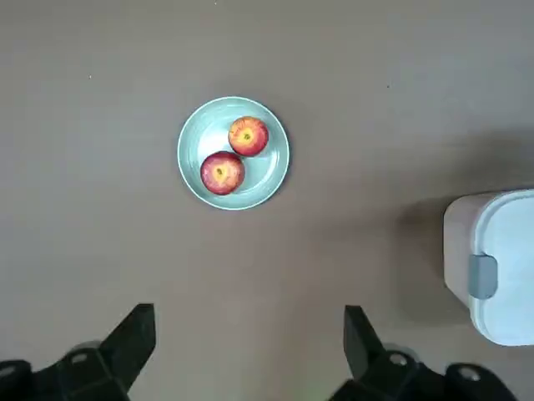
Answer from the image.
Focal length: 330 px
<question>What forward advance puts the fingertips level with the red apple at [221, 169]? (Unit: cm)</question>
<answer>39.2 centimetres.</answer>
<question>For alignment with the red apple at [221, 169], what lateral step should the arm take? (Unit: cm)</question>
<answer>Left by 7.6 centimetres.</answer>
